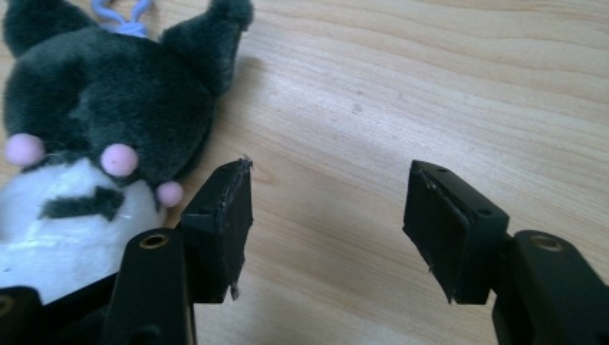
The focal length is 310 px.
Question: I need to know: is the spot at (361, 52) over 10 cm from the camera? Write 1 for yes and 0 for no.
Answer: 1

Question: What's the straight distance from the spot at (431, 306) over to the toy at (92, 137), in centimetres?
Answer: Roughly 14.9 cm

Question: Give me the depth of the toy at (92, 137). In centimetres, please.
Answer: Roughly 10.1 cm

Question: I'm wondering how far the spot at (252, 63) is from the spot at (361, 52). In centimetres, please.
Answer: Roughly 5.5 cm

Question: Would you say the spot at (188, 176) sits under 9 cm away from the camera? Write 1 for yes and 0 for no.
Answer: 0

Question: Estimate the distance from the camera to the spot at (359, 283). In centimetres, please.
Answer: Roughly 13.8 cm

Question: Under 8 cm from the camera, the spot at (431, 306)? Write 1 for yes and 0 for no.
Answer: 0

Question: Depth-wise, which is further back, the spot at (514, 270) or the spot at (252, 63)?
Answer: The spot at (252, 63)

